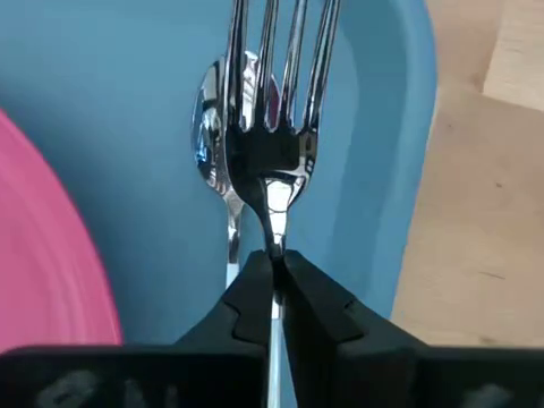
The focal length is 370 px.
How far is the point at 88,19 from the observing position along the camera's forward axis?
0.137 meters

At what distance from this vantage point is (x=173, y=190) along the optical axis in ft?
0.477

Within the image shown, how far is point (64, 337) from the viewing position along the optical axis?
14.2 cm

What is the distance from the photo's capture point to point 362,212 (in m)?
0.144

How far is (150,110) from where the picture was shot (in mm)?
142

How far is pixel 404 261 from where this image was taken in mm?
157

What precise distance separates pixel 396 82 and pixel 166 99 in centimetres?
8.6

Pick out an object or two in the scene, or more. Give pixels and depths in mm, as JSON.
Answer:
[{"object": "spoon", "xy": [217, 125], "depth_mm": 117}, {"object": "tray", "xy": [379, 147], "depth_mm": 139}]

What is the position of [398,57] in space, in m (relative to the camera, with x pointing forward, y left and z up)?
(0.138, -0.046, 0.053)

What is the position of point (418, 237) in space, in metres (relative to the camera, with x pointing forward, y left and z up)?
(0.157, -0.060, -0.014)

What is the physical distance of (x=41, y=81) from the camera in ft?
0.453

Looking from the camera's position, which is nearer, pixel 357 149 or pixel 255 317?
pixel 255 317

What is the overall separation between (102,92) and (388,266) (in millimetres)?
131

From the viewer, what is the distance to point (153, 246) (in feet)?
0.484

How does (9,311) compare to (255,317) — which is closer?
(255,317)

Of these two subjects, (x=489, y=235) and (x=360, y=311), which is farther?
(x=489, y=235)

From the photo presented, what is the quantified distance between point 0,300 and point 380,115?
0.549 ft

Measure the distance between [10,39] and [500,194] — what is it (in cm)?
20.6
